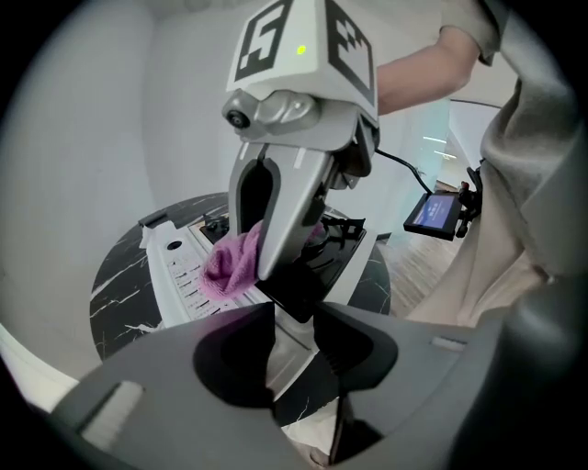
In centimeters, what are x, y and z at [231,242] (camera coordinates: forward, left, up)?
(11.4, 5.3, -0.7)

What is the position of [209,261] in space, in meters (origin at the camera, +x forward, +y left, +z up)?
(0.102, 0.067, -0.021)

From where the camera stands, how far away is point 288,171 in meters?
0.099

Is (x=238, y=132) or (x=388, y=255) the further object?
(x=388, y=255)

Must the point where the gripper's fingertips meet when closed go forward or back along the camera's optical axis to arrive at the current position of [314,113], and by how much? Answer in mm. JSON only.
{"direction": "back", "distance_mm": 36}

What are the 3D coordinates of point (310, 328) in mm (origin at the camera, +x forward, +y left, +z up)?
(99, -14, -75)

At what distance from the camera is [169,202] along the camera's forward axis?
2.534ft

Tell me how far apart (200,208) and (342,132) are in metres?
0.556

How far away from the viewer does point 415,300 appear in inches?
42.54

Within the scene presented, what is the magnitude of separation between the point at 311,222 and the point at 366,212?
5.118 feet

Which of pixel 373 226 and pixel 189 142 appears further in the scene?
pixel 373 226

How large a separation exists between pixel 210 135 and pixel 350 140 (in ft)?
3.151

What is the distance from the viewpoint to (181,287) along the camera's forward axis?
0.111 metres

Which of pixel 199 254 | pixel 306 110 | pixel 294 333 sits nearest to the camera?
pixel 306 110

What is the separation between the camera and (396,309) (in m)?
1.006

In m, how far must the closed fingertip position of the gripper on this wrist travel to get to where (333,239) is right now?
0.131

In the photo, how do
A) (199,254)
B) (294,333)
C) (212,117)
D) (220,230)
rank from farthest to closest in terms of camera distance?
1. (212,117)
2. (220,230)
3. (199,254)
4. (294,333)

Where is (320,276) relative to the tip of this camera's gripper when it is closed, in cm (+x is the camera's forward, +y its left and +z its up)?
(3.9, -2.2, 0.7)

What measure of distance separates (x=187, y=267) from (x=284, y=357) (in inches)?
5.36

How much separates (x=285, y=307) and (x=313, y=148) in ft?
0.418

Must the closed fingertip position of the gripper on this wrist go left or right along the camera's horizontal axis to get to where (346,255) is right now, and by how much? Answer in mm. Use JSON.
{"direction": "right", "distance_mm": 66}

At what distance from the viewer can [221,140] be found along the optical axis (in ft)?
2.282

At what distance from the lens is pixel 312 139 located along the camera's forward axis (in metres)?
0.083

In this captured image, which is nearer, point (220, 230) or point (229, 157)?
point (220, 230)

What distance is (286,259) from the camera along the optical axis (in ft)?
0.382

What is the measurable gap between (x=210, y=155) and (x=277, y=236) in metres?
0.937

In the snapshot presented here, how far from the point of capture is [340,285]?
0.457 feet
